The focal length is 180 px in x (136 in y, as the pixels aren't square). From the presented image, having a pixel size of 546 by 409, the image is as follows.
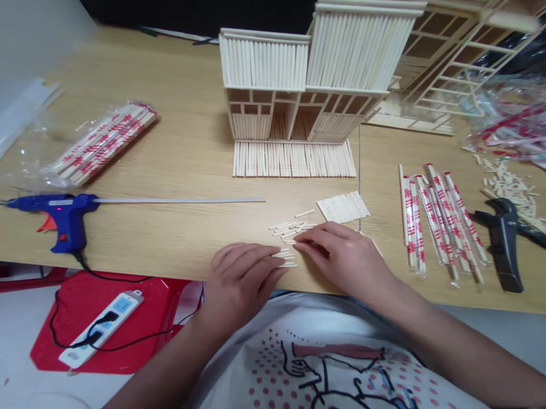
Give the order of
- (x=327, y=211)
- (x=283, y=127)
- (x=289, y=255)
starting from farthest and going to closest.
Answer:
(x=283, y=127) > (x=327, y=211) > (x=289, y=255)

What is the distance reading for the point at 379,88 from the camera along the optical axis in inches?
9.01

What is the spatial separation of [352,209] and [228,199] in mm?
201

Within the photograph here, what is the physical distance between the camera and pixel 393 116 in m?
0.382

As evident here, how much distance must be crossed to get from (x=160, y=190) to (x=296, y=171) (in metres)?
0.227

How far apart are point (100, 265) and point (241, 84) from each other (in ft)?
1.177

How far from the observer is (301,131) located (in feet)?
1.124

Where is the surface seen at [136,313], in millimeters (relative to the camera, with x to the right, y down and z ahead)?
(-349, 370, 436)

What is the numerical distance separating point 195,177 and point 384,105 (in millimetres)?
425

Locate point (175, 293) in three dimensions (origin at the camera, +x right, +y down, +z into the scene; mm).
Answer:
(-258, 313, 457)

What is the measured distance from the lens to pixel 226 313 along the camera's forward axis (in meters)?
0.188

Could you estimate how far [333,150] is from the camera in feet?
1.097

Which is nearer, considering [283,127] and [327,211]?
[327,211]

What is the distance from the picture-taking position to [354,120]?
0.281 metres

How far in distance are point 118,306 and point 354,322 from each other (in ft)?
1.701

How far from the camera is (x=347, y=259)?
0.633 feet

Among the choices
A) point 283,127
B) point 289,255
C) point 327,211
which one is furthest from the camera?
point 283,127

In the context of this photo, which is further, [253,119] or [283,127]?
[283,127]

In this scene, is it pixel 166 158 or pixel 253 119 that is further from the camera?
pixel 166 158

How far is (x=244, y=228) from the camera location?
273mm

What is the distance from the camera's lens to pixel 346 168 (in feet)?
1.065

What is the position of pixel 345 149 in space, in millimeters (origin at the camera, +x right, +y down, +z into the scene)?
(131, -133, 338)

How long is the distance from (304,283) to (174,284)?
1.299 feet
